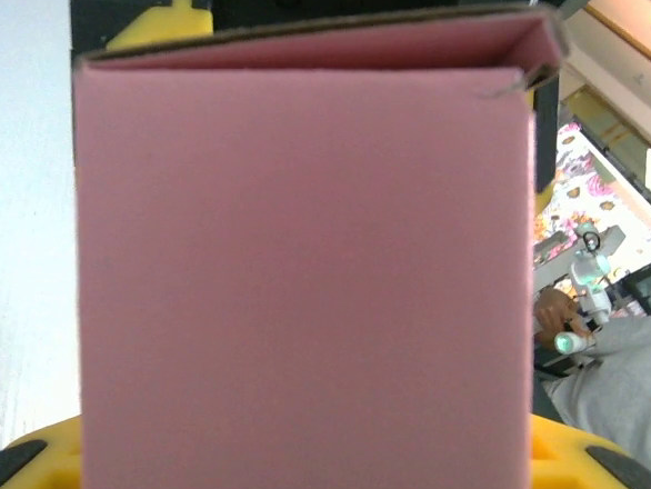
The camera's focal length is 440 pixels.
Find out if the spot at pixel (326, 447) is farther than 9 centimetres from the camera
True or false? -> False.
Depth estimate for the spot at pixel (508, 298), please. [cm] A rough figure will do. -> 5 centimetres.
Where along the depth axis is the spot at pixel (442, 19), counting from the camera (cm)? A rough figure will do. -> 5 centimetres.
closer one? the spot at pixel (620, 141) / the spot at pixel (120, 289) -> The spot at pixel (120, 289).
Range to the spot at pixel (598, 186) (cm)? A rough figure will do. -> 309 centimetres.
